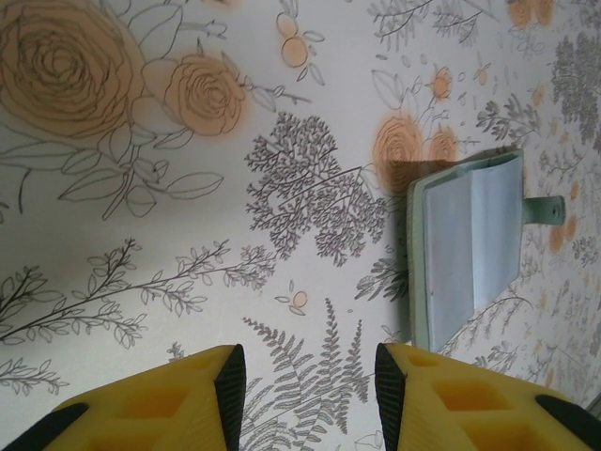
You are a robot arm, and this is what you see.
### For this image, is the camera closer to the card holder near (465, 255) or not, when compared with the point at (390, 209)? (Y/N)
N

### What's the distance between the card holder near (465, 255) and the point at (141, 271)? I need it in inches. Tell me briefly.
~7.2 in

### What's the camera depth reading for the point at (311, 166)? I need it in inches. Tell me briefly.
About 6.1 in from the camera.

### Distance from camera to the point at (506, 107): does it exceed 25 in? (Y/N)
N

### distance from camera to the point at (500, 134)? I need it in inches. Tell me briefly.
That's 10.2 in.

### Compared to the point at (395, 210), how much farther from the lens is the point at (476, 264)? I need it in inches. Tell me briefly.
It's 1.6 in deeper.

